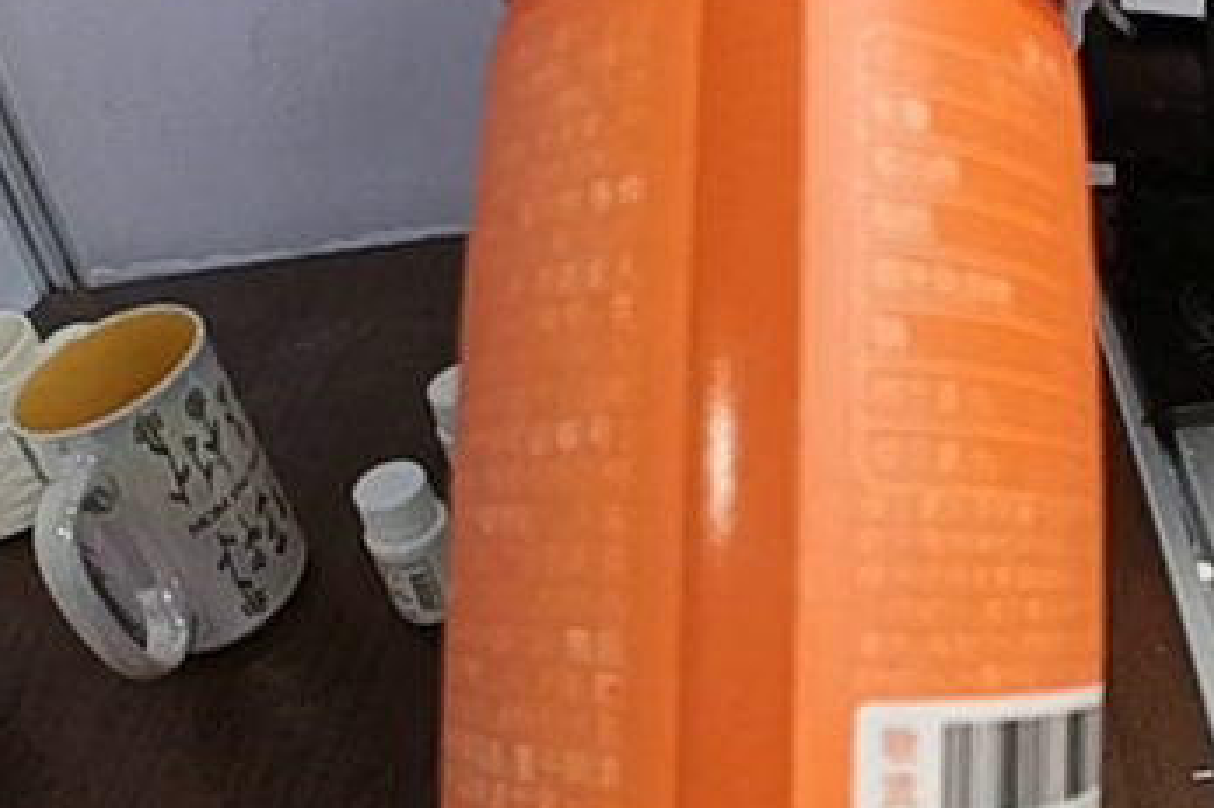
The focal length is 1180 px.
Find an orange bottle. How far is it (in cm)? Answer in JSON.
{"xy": [771, 767], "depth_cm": 6.5}
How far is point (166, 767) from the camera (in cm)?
38.4
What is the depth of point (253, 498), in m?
0.43
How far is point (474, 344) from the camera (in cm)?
8.5
